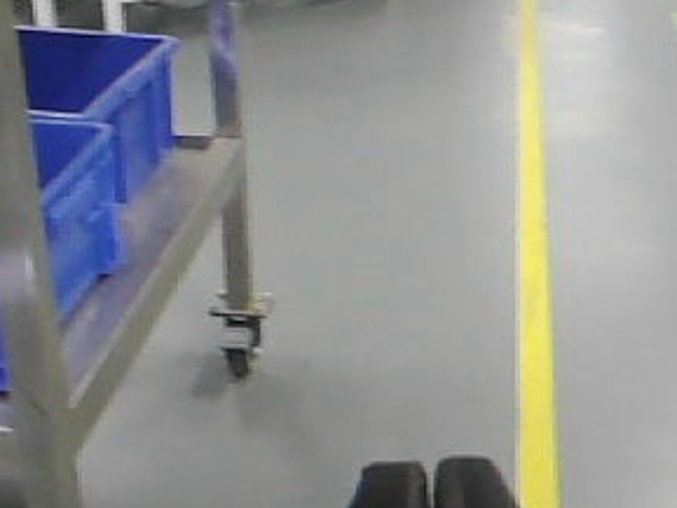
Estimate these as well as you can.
1. what is distance of point [221, 150] to the camera
Measure in feet.
5.6
2. Say whether point [605, 106] sits closer to the lens than point [113, 176] does. Reply YES or NO.
NO
3. Please report the distance between the lens and point [336, 296]. Measure in feet.
7.0
